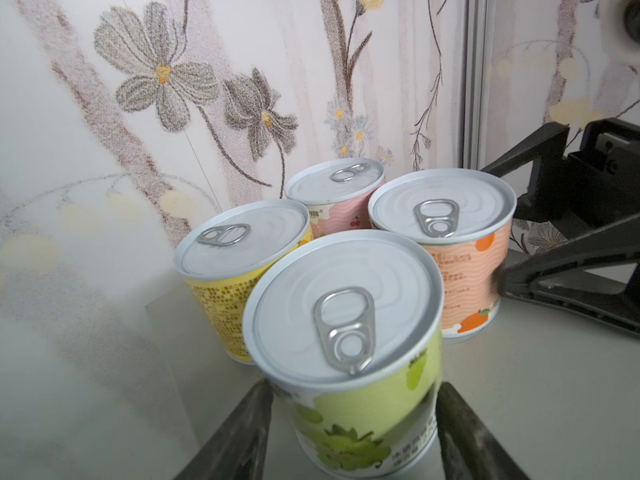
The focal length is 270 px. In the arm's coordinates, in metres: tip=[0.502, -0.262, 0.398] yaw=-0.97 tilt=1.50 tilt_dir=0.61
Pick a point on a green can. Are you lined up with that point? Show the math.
Green can: pixel (347, 307)
Going straight down, the gripper lands at: (351, 391)
Offset right in the picture ≈ 0.003 m
Offset up in the picture ≈ 0.012 m
Picture right, in the arm's axes = (cos(yaw), sin(yaw)) = (cos(-0.97), sin(-0.97)) = (0.565, -0.825)
Picture up, in the arm's axes = (-sin(yaw), cos(yaw)) = (0.825, 0.565)
Move = offset right * picture right + offset up * picture up = 0.003 * (0.565, -0.825) + 0.012 * (0.825, 0.565) = (0.012, 0.004) m
New position = tip + move = (0.502, -0.262) + (0.012, 0.004) = (0.514, -0.258) m
Distance to move = sqrt(0.012^2 + 0.004^2) = 0.013 m
Lined up (within 0.02 m)? 0.013 < 0.02, so yes
